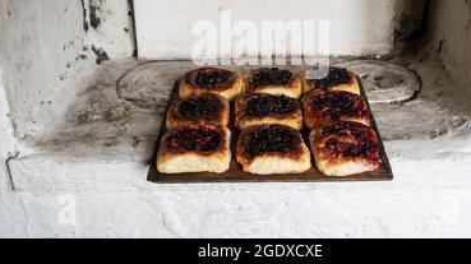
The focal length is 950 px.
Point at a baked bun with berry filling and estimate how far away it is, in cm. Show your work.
Position in the image: (272, 151)
Endpoints: (236, 147), (309, 154)
Size in pixels = √((309 − 236)² + (154 − 147)²) = 73 px
Real size ≈ 9.5 cm
Depth = focal length × real size / size in pixels = 950 × 9.5 / 73 = 123.6 cm
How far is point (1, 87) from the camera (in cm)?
124.8
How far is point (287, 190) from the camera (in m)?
1.292
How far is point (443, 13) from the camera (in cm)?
150.7
